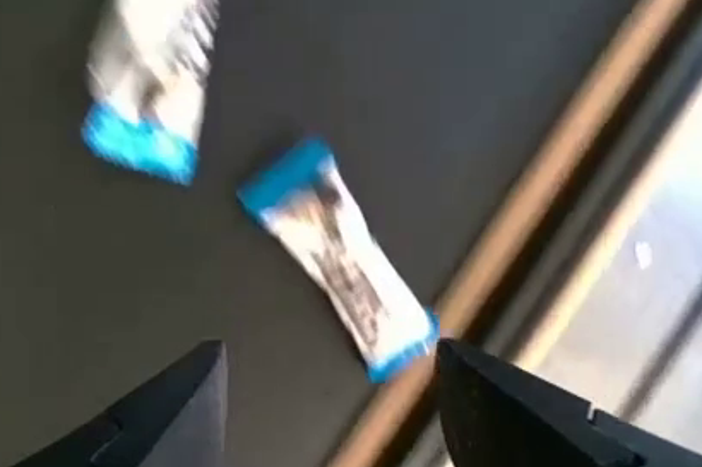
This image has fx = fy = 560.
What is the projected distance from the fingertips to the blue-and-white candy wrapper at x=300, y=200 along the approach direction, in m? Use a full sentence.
The approach depth from the fingertips to the blue-and-white candy wrapper at x=300, y=200 is about 0.085 m.
